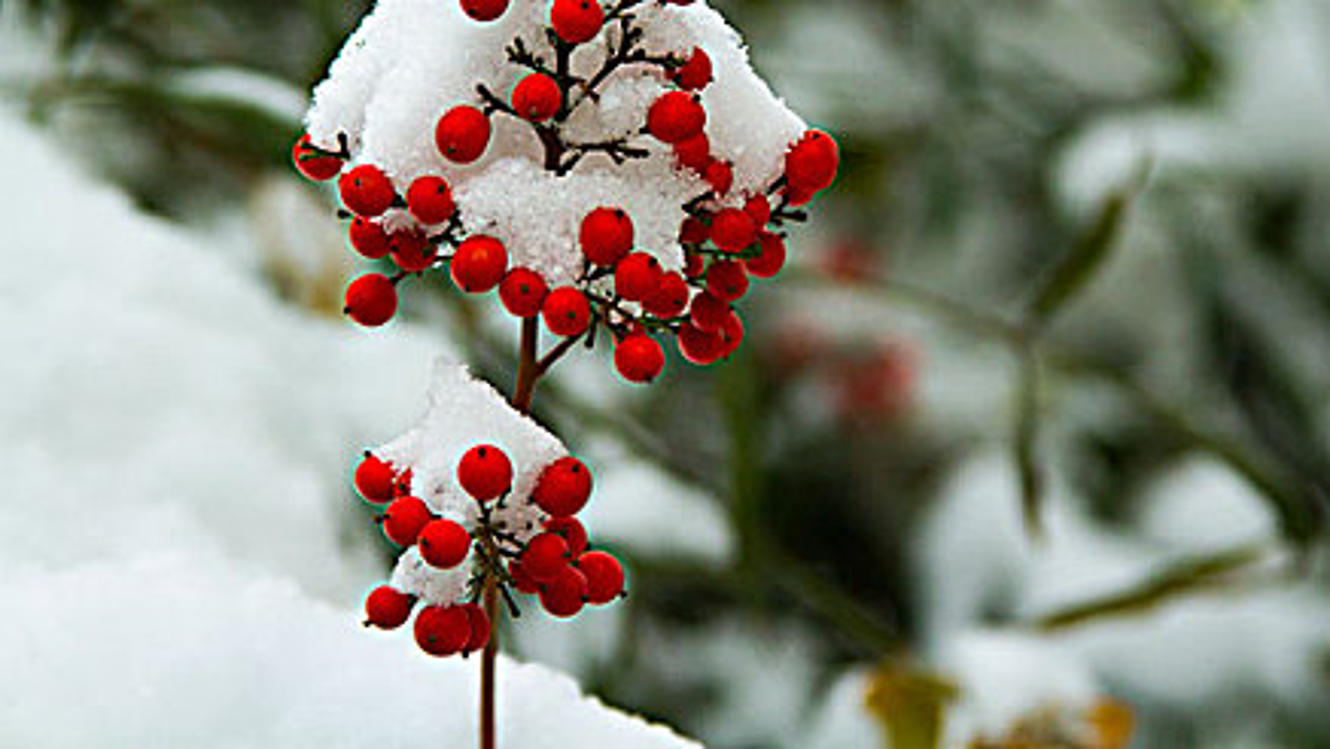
Q1. is the camera less than 27 cm away from the snow cap on berry cluster seen at (479, 62)
A1. no

Q2. Work out how far the lower berry cluster seen at (488, 549) is from the camera's viewpoint. Use a full sentence.
A2. The distance between the lens and the lower berry cluster seen at (488, 549) is 36 cm.

Q3. what is distance of point (634, 16) to the camera
Tell me briefly.
A3. By my estimate, point (634, 16) is 37 cm from the camera.

Q4. Could you estimate how far the red berry cluster seen at (546, 114) is from the camera? Use a full sentence.
A4. The range from the camera to the red berry cluster seen at (546, 114) is 35 cm.

Q5. What distance is point (607, 248) from the camera at? Use a full sentence.
A5. Seen from the camera, point (607, 248) lies at a depth of 35 cm.

Q6. Give me the range from the camera to point (388, 242). Tell me briefly.
A6. The range from the camera to point (388, 242) is 37 cm.

Q7. I want to know how far point (464, 44) is from the camera. Use a full sentence.
A7. Seen from the camera, point (464, 44) lies at a depth of 37 cm.

